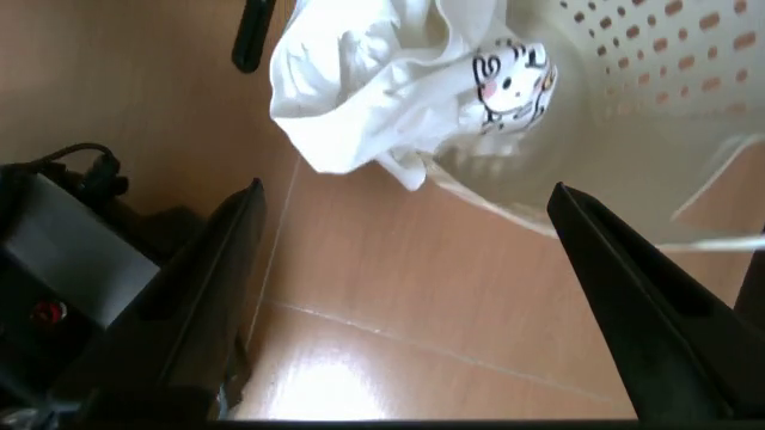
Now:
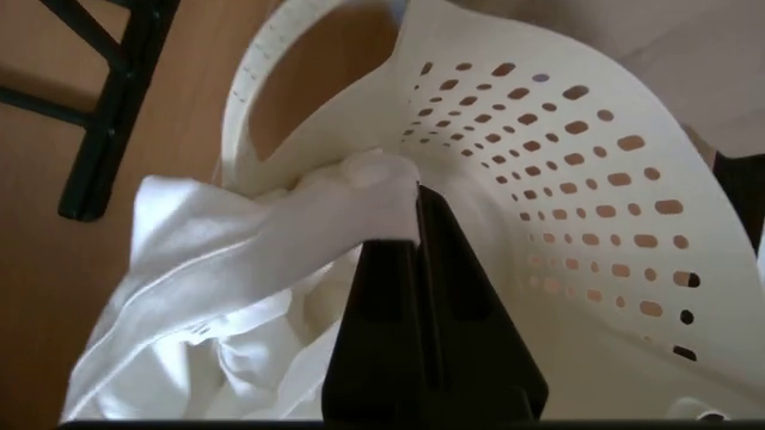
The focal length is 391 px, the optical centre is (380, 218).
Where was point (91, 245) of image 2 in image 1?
[250, 90]
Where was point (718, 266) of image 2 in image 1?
out of view
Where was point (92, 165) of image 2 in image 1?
[251, 26]
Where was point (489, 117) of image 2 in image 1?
out of view
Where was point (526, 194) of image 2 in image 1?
[602, 22]
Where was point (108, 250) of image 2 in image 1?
[262, 94]
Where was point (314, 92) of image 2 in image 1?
out of view
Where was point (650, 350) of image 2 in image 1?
[706, 117]
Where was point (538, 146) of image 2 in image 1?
out of view
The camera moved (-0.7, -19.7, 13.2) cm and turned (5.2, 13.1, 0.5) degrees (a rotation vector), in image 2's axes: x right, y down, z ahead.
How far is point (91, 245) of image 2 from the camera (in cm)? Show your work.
Same point in image 1: (250, 90)
Lens distortion: small
Corrected for the turn = (250, 90) rotated by (-5.2, -13.1, -0.5) degrees = (145, 118)
Disparity in y = 118 - 245 = -127 px
Pixels from centre = 118 - 218 = -100 px
Depth = (focal length * move down - pixels from centre * move ahead) / disparity = (391 * (-19.7) - (-100) * 13.2) / (-127) = (-7702.7 - (-1320)) / (-127) = -6382.7 / (-127) = 50.3 cm
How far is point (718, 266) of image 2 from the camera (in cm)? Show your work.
Same point in image 1: out of view, so can't triangulate
Depth: about 32.5 cm
